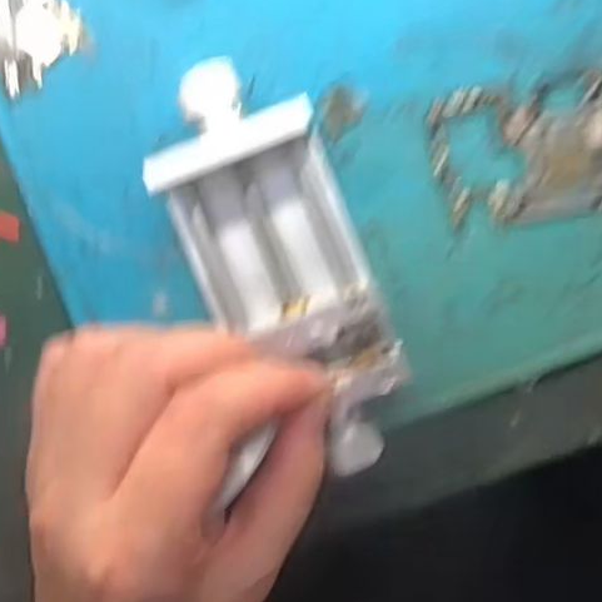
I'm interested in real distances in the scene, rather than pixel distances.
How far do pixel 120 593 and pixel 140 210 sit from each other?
13.6cm

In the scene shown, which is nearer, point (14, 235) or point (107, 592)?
point (107, 592)

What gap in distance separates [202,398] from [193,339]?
0.072 feet

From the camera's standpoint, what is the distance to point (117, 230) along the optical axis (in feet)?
0.972

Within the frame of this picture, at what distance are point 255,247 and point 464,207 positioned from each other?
0.076 meters

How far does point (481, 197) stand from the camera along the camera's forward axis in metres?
0.290

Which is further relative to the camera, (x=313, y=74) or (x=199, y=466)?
(x=313, y=74)

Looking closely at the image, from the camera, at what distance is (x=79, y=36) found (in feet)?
0.954

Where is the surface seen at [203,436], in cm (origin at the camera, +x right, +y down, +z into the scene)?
(-2.6, 3.6, 21.6)

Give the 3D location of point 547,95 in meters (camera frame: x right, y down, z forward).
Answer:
(0.086, -0.072, 0.283)

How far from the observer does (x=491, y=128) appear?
0.946 ft

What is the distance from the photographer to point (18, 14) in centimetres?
28.8

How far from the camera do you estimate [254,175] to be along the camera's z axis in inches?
10.95

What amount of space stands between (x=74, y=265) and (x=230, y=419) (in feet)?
0.363

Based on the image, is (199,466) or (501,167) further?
(501,167)

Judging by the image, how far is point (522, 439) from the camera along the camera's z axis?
299mm

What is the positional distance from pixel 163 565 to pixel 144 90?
6.49 inches

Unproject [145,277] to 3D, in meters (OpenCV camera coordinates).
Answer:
(-0.057, -0.009, 0.298)

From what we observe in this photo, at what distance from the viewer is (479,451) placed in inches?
11.81

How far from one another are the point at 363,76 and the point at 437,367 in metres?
0.107

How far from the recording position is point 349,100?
0.287m
